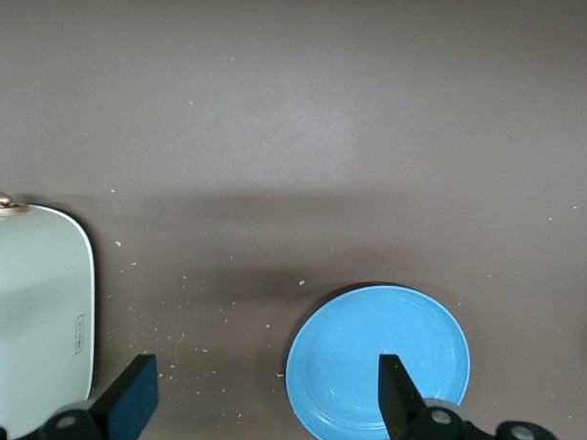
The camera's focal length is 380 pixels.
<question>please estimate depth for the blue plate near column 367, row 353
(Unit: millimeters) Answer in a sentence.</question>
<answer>I'd say 414 mm.</answer>
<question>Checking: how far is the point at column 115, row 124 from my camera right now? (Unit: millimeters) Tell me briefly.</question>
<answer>Maybe 369 mm.</answer>
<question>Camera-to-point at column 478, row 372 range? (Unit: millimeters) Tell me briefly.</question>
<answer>Around 430 mm.</answer>
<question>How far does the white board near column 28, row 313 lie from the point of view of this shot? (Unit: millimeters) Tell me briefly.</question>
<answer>281 mm.</answer>
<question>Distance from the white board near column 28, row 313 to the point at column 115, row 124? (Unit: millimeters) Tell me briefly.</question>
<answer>Approximately 189 mm.</answer>
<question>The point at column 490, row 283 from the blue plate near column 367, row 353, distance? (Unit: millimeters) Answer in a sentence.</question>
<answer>I get 156 mm.</answer>
